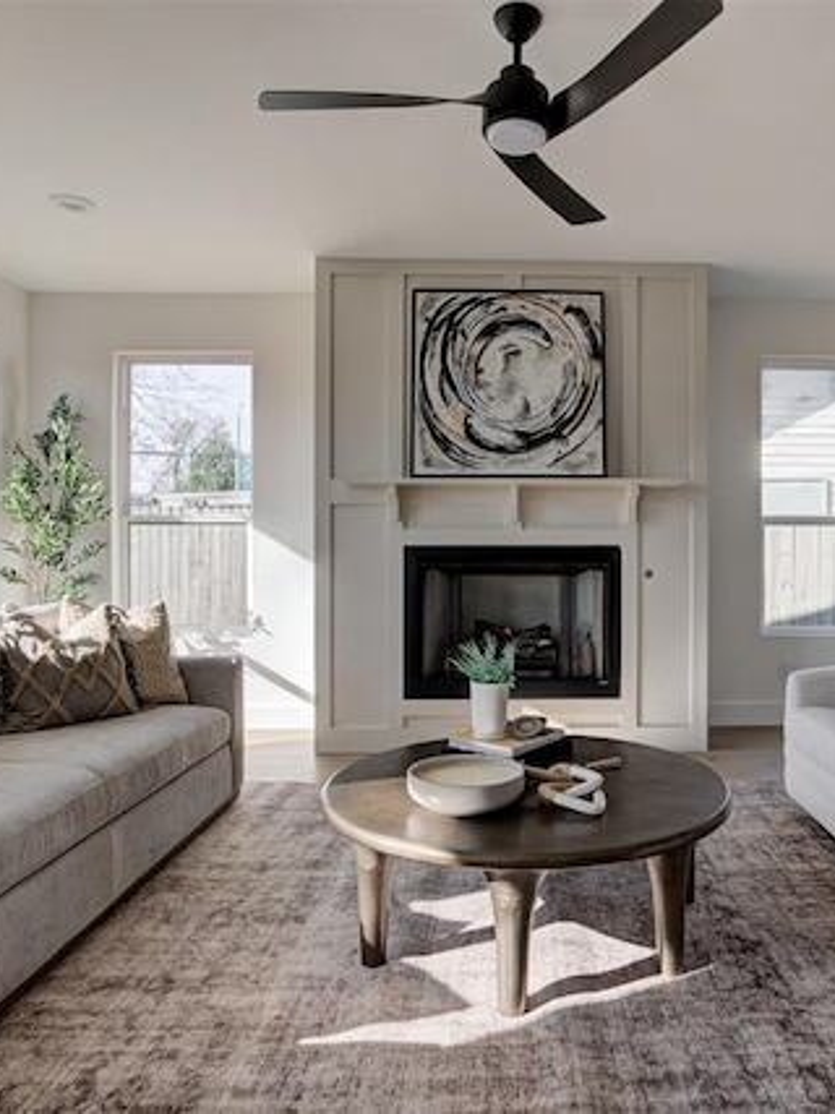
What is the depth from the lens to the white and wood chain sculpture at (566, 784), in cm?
216.8
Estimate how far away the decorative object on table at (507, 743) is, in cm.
255.6
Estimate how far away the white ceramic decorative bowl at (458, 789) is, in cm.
207.4
